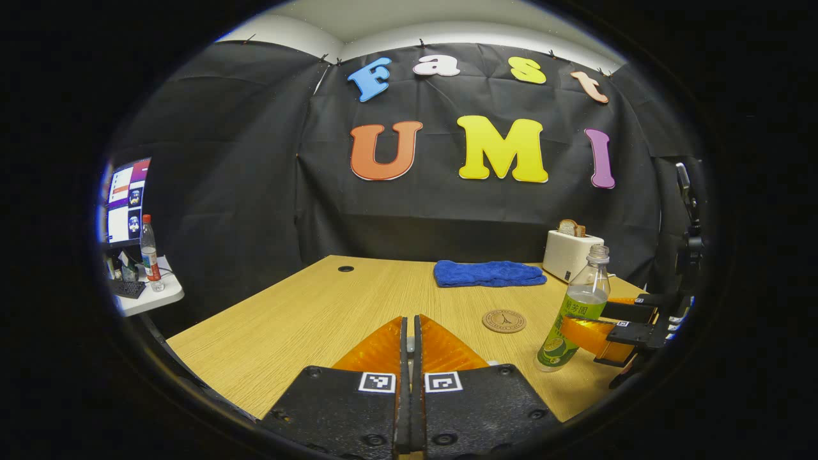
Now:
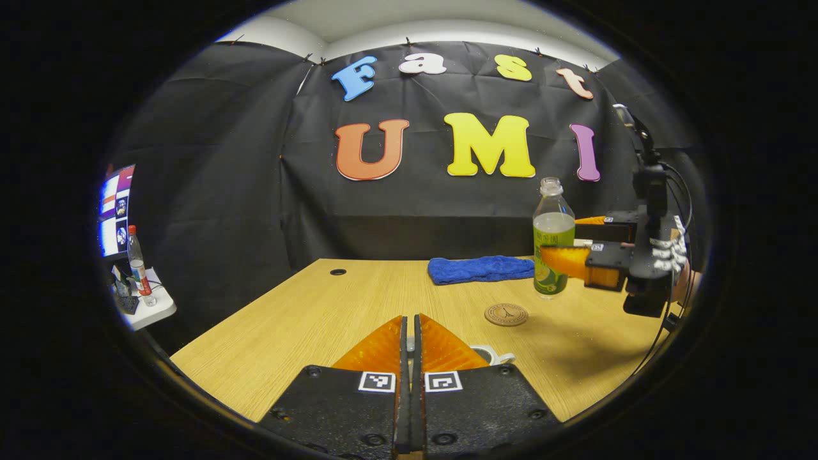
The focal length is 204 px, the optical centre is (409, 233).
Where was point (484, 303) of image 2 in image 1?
[484, 308]
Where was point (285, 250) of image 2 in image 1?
[297, 245]
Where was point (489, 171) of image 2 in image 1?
[501, 175]
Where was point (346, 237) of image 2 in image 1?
[357, 235]
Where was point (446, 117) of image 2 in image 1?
[459, 120]
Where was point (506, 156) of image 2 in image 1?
[519, 160]
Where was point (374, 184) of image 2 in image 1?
[386, 185]
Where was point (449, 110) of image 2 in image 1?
[462, 113]
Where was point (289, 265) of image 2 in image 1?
[301, 259]
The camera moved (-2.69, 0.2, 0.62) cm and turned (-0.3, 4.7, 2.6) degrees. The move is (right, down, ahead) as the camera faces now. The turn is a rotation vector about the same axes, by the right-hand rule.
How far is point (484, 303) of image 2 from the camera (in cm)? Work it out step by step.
Match in image 1: (484, 308)
Lens distortion: too large to triangulate
Depth by eye ≈ 41.3 cm
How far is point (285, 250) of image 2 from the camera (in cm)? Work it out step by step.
Match in image 1: (297, 245)
Lens distortion: too large to triangulate
Depth by eye ≈ 79.3 cm
